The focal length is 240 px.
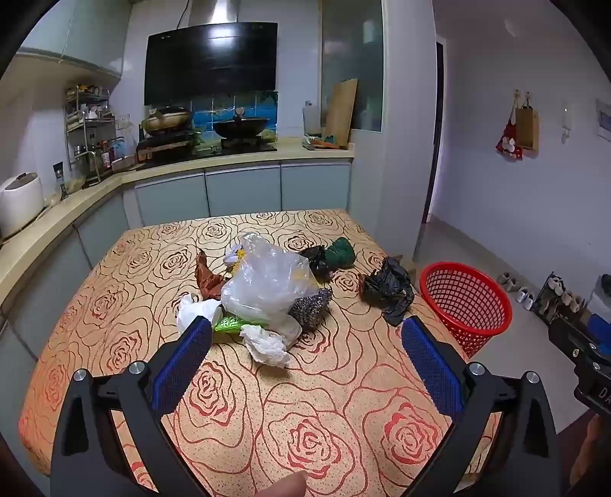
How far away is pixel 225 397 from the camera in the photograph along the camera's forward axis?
0.670ft

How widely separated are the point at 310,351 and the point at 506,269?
212.0 cm

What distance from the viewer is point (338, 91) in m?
1.11

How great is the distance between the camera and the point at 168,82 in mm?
962

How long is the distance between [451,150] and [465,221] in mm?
722

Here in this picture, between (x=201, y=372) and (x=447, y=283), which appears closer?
(x=201, y=372)

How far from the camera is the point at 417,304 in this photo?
33.2 cm

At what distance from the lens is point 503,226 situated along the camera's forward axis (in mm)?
1496

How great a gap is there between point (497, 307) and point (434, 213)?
2297 mm

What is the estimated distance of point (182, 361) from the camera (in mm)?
75

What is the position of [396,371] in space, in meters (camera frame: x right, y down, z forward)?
(0.106, 0.137, 0.235)

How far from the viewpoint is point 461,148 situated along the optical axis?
1728 mm

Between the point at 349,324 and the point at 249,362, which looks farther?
the point at 349,324

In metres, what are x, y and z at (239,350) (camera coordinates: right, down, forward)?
(-0.080, 0.117, 0.261)

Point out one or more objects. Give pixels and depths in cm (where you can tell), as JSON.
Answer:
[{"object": "table", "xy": [336, 401], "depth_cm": 20.7}, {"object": "crumpled black bag", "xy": [390, 289], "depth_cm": 31.1}, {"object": "green wrapper", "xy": [229, 325], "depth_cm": 25.4}, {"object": "dark green rag", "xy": [342, 252], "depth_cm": 40.1}, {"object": "clear plastic bag", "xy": [265, 281]}, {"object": "brown wrapper", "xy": [206, 277], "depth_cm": 29.8}]

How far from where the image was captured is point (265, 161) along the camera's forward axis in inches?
41.08

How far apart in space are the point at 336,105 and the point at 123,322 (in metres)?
1.38

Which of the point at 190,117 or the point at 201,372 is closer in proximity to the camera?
the point at 201,372
